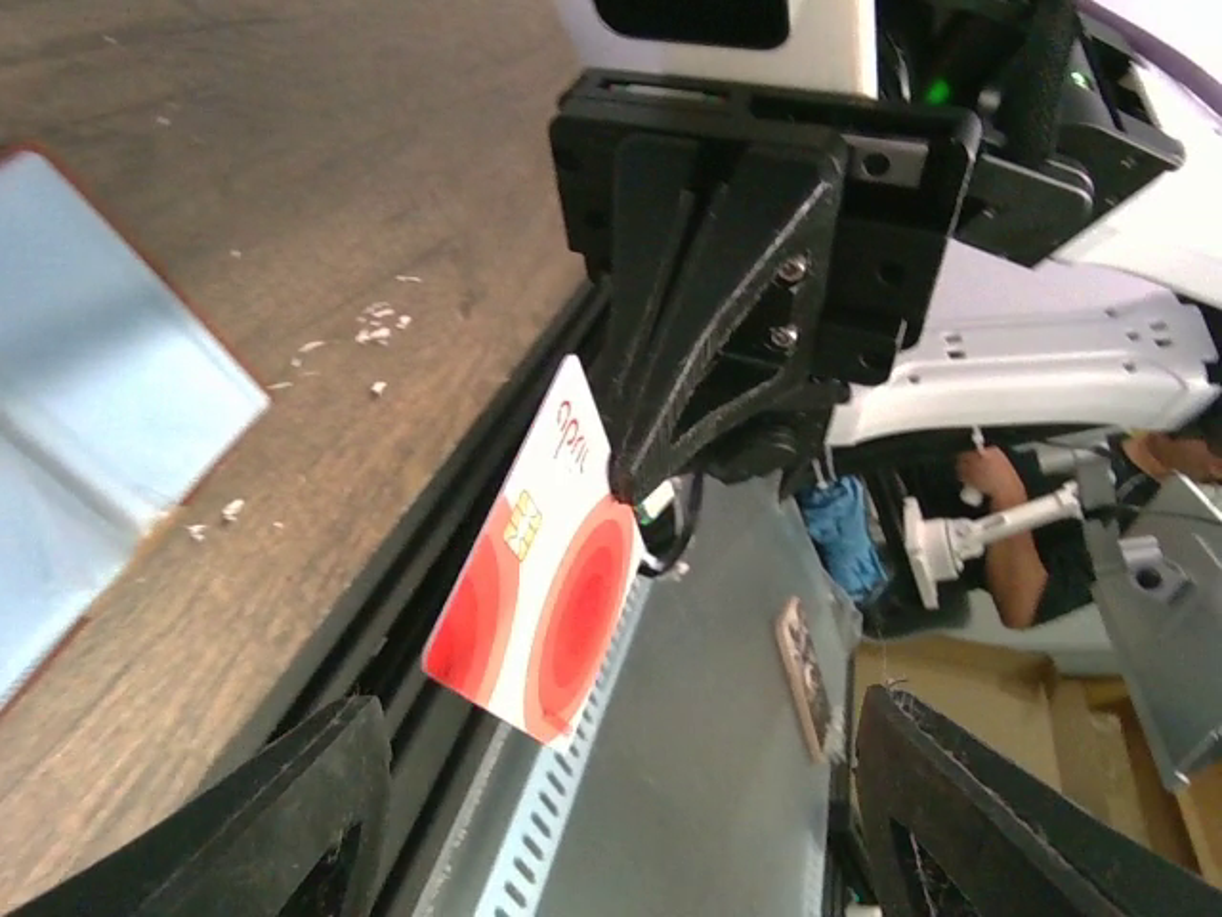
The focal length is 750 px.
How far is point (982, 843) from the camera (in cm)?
6.3
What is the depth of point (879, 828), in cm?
8.6
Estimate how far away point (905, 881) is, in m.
0.080
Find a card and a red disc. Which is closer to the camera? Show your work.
Card: pixel (531, 610), depth ≈ 13.0 cm
Red disc: pixel (583, 602), depth ≈ 15.4 cm
Compare the depths: 13.0 < 15.4
Closer: card
